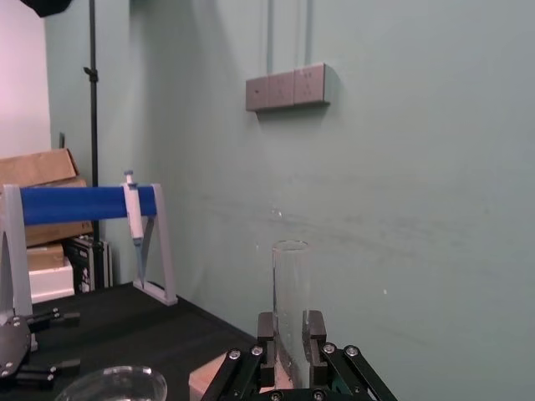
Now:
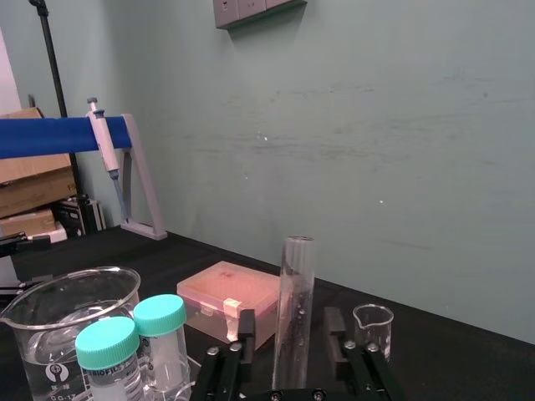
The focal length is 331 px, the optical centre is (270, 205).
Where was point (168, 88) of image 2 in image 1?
[193, 152]
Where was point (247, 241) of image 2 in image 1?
[251, 307]
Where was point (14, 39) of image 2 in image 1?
[57, 84]
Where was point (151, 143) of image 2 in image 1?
[170, 198]
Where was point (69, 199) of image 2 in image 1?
[81, 236]
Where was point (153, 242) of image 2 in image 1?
[163, 308]
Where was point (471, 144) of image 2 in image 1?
[472, 253]
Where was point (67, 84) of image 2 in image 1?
[98, 131]
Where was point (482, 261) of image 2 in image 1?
[481, 366]
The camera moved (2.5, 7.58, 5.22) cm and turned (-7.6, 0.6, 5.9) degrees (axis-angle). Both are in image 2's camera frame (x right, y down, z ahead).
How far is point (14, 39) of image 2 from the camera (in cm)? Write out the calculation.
Same point in image 1: (57, 84)
Lens distortion: small
Without the rotation = (57, 84) rotated by (7.6, -0.6, -5.9) degrees = (26, 55)
Disparity in y = 55 - 39 = 16 px
Pixels from centre = 55 - 205 = -150 px
Depth = (focal length * move down - pixels from centre * move ahead) / disparity = (331 * 7.58 - (-150) * 5.22) / 16 = (2508.98 - (-783)) / 16 = 3291.98 / 16 = 205.7 cm
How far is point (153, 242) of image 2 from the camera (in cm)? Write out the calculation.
Same point in image 1: (163, 308)
Lens distortion: small
Without the rotation = (163, 308) rotated by (7.6, -0.6, -5.9) degrees = (171, 272)
Disparity in y = 272 - 242 = 30 px
Pixels from centre = 272 - 205 = 67 px
Depth = (focal length * move down - pixels from centre * move ahead) / disparity = (331 * 7.58 - 67 * 5.22) / 30 = (2508.98 - 349.74) / 30 = 2159.24 / 30 = 72.0 cm
